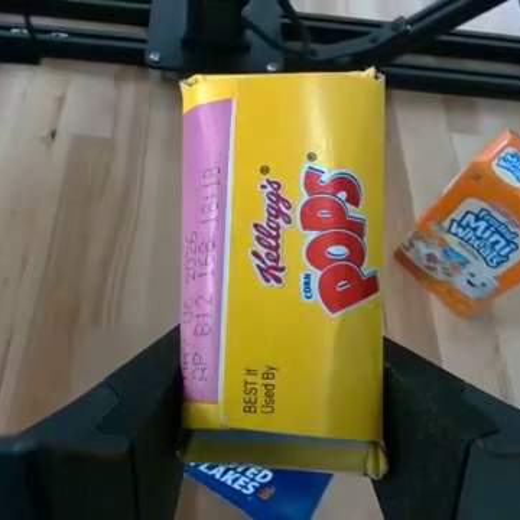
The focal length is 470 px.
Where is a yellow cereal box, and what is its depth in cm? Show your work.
Location: (282, 161)
Edge pixels: (281, 76), (283, 467)
Span in pixels = √((283 − 281)² + (467 − 76)²) = 391 px
Real span ≈ 6.9 cm
Distance = focal length × real span / span in pixels = 470 × 6.9 / 391 = 8.3 cm
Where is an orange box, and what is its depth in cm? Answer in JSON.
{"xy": [513, 214], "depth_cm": 27.7}
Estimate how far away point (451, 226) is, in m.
0.319
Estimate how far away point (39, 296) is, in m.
0.335
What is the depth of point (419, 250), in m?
0.354
